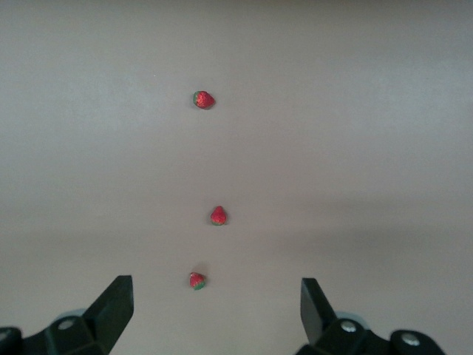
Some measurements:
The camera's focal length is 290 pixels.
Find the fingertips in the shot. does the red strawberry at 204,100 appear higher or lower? higher
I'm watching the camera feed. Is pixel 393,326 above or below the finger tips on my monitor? below
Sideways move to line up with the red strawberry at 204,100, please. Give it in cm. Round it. left 5 cm
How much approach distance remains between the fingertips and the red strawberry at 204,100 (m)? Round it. 0.40 m
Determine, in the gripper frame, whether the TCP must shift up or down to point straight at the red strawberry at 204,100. up
